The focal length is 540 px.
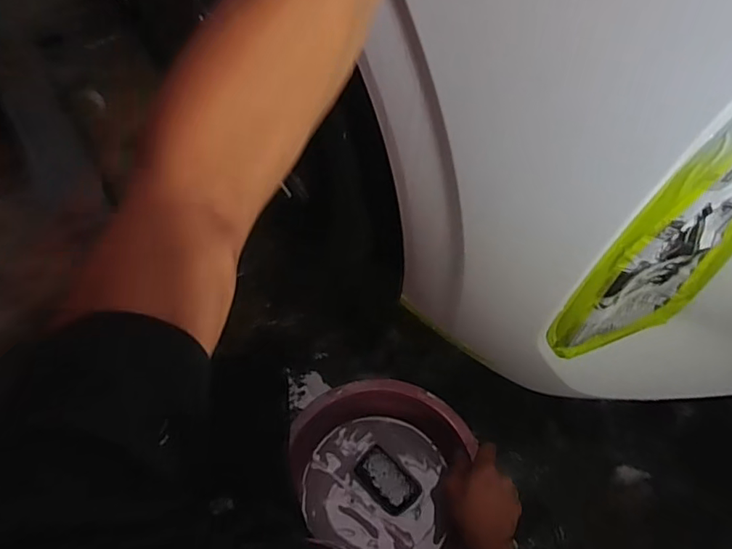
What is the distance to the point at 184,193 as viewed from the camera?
25.0cm

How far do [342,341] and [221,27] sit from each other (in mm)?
789

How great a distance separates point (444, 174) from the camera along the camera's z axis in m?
0.48

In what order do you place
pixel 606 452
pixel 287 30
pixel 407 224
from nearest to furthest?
1. pixel 287 30
2. pixel 407 224
3. pixel 606 452

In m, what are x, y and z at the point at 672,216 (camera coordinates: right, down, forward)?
(0.219, -0.042, 0.388)

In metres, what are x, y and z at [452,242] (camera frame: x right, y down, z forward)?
(0.087, -0.032, 0.546)

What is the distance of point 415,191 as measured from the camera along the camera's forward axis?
53.3cm

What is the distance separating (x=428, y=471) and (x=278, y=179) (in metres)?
0.78

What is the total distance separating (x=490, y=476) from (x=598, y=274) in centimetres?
31.9

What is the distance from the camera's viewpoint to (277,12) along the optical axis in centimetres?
24.8

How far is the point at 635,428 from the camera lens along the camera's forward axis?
0.92 m

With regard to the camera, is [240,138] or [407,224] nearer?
[240,138]

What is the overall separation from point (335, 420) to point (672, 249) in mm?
488

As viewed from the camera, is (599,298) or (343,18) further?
(599,298)

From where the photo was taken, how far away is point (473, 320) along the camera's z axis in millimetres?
694

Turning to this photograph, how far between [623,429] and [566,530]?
19.7 centimetres

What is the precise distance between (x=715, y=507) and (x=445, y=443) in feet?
1.66

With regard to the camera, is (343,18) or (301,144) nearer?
(343,18)

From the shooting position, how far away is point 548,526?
85.7 centimetres

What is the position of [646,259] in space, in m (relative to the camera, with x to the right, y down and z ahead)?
(0.227, -0.012, 0.438)

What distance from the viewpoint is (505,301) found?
653mm

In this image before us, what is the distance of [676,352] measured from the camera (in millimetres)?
648

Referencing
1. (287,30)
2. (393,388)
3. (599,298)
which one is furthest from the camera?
(393,388)
